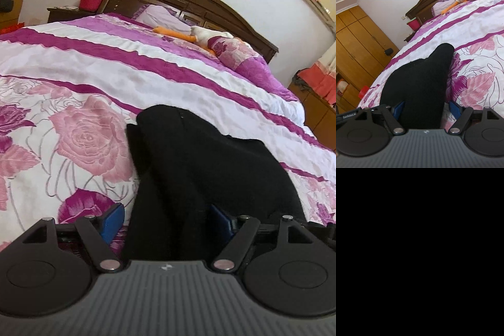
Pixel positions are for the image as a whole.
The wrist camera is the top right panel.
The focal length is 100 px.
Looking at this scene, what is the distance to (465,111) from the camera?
80 mm

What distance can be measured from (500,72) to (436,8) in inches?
73.73

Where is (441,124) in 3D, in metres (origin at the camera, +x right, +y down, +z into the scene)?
(0.028, 0.054, 0.117)

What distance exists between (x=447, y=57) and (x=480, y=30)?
0.444ft

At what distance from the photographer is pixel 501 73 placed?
0.314 ft

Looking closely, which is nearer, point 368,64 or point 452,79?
point 452,79

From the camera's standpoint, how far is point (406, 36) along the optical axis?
228.4 cm

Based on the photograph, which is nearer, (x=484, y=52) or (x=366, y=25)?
(x=484, y=52)

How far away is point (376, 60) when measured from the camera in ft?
6.793

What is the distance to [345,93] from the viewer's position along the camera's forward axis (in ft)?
4.970

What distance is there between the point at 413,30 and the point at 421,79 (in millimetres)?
2335

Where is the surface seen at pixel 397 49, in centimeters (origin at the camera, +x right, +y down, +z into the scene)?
(-67.4, -98.6, 261.4)

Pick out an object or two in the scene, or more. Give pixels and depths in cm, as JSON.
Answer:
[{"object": "wardrobe", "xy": [348, 51], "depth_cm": 155.5}]

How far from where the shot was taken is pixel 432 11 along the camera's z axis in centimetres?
144.8

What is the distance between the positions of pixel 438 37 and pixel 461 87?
28.3cm

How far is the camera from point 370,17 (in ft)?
6.688

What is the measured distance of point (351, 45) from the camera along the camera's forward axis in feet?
5.318

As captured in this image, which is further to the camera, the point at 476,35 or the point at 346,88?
the point at 346,88
